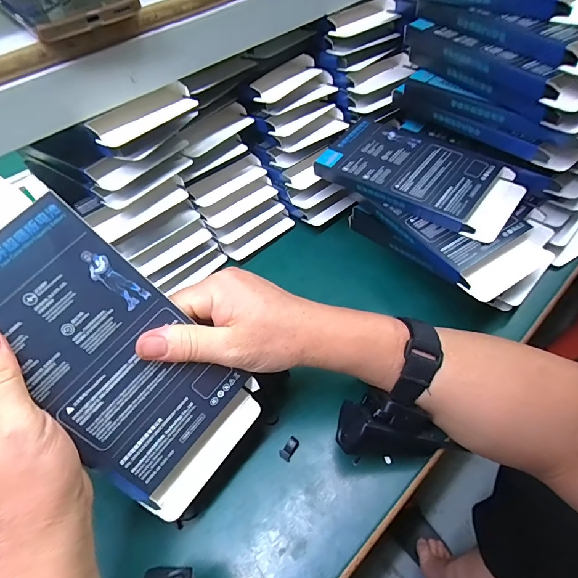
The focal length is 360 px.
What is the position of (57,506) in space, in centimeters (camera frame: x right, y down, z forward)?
(-11.2, 10.5, 17.4)

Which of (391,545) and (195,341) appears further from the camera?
(391,545)

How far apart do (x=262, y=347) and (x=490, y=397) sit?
161 millimetres

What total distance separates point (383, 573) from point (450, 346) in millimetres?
826

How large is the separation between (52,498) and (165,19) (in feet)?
1.102

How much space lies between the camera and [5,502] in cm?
16.1

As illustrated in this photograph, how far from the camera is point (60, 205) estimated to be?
0.202 meters

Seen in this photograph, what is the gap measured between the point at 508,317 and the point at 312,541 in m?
0.270

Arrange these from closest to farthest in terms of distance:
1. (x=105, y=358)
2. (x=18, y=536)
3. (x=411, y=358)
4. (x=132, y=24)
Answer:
(x=18, y=536), (x=105, y=358), (x=411, y=358), (x=132, y=24)

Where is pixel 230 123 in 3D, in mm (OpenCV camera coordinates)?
(-66, -186, 404)

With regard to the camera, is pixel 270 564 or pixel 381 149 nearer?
pixel 270 564

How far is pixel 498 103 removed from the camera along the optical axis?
328 millimetres

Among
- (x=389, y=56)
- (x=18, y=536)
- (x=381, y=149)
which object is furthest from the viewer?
(x=389, y=56)

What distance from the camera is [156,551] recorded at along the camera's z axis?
26.0cm

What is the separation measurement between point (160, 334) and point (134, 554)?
0.173 meters

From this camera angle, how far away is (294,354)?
9.05 inches

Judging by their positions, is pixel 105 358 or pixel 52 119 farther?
pixel 52 119

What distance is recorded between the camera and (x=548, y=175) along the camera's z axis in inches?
13.57

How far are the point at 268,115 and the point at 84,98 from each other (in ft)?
0.625

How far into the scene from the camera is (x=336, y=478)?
11.06 inches

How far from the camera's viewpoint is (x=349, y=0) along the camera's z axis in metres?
0.392

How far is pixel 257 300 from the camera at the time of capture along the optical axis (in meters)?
0.227

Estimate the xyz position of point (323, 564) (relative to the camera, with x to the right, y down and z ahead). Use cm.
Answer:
(2.4, 19.2, 25.0)
